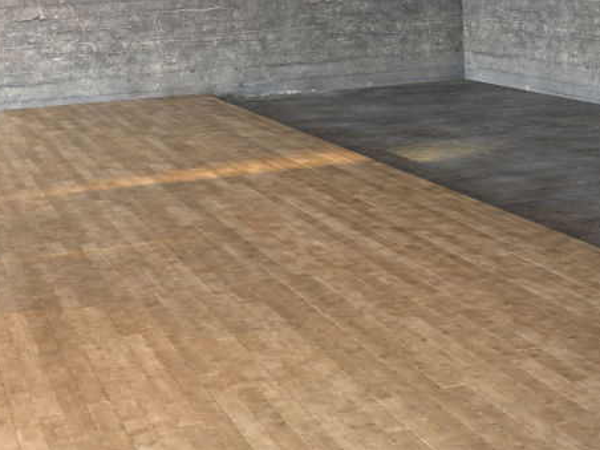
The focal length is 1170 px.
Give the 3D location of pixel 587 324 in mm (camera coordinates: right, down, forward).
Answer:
(1052, 353, 4466)

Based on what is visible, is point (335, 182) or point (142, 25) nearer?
point (335, 182)

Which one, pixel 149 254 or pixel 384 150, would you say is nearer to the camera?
pixel 149 254

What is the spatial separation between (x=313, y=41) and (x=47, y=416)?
8.84 meters

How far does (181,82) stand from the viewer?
11.8 m

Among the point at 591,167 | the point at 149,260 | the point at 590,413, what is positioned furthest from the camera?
the point at 591,167

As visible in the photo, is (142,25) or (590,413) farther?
(142,25)

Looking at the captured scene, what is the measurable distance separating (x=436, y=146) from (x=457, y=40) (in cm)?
435

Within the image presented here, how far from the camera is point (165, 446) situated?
3550 millimetres

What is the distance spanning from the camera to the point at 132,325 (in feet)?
15.2

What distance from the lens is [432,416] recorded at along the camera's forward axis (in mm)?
3699

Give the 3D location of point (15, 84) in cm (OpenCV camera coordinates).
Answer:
(-278, -136, 1129)

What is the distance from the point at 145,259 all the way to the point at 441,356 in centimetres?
188

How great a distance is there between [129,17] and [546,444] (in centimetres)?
880

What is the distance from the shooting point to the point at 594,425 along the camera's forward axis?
359 centimetres

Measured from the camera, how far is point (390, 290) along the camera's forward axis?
4979 mm

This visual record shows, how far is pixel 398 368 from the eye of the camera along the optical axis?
13.4 ft

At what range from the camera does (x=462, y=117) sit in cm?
1010

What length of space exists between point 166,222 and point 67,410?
257 centimetres

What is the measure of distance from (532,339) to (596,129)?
17.1ft

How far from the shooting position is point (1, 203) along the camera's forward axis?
698 cm

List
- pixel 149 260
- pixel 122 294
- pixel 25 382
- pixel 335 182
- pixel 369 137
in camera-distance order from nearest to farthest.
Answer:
pixel 25 382, pixel 122 294, pixel 149 260, pixel 335 182, pixel 369 137

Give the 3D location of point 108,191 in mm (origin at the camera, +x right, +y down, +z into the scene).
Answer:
(-1173, -203, 7199)
